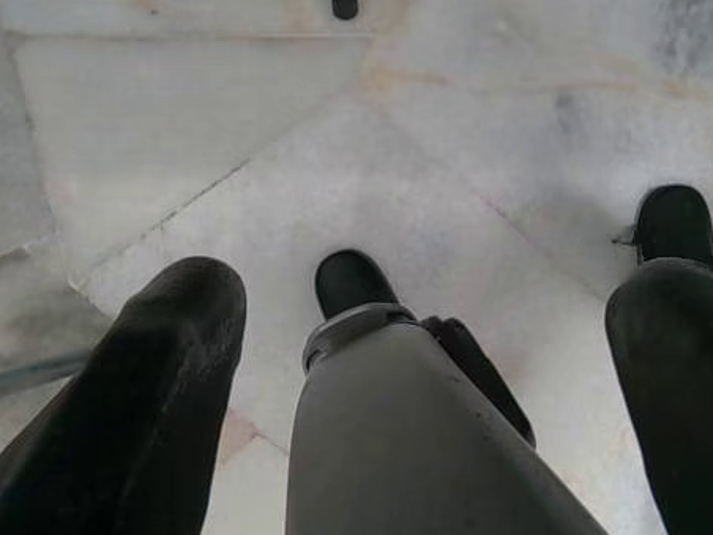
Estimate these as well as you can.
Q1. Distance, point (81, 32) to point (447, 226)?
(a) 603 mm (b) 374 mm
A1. (b)

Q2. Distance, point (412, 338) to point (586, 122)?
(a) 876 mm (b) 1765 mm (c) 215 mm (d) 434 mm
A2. (d)

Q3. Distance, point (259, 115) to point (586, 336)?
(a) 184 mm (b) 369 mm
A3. (b)

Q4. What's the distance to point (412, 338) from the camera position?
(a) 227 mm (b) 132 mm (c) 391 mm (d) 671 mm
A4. (a)

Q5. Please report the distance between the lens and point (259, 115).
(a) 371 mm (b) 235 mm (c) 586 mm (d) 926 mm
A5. (c)

